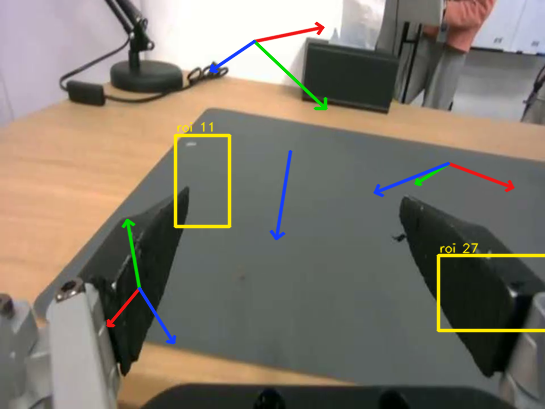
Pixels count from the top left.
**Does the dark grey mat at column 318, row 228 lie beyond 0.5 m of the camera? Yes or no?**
no

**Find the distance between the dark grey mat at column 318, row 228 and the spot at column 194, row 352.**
approximately 0.154 m

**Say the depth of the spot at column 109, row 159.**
approximately 0.342 m

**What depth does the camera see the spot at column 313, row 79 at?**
approximately 0.625 m

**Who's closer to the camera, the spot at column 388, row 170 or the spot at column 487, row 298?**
the spot at column 487, row 298

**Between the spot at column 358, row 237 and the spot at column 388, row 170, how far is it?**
approximately 0.164 m

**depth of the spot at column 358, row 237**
approximately 0.277 m

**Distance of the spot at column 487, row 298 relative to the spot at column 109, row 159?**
approximately 0.376 m

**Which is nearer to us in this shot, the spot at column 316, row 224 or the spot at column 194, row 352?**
the spot at column 194, row 352

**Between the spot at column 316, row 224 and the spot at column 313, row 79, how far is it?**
approximately 0.411 m

